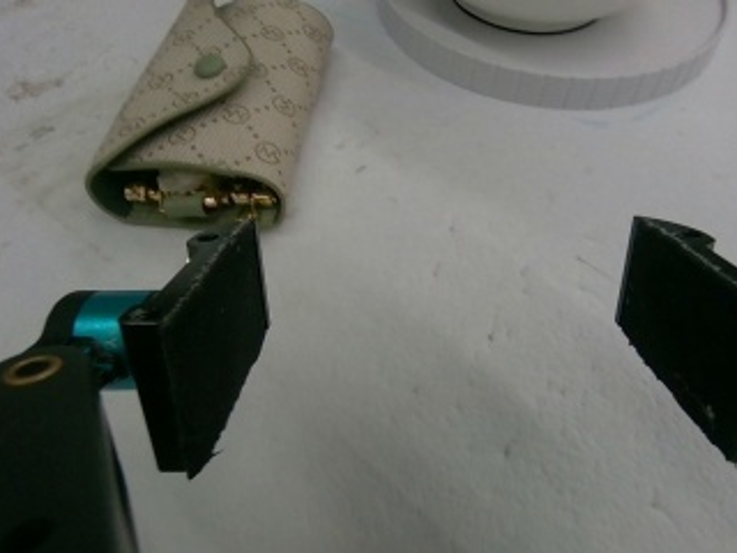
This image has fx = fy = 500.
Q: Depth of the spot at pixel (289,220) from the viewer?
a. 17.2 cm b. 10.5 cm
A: a
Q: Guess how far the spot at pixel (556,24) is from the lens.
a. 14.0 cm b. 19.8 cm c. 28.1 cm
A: b
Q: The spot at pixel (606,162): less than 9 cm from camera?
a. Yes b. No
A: b
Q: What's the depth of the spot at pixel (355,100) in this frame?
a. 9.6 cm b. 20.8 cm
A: b
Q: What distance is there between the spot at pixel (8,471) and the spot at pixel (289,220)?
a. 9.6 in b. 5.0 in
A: b
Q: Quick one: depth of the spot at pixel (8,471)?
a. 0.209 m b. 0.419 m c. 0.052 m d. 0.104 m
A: c
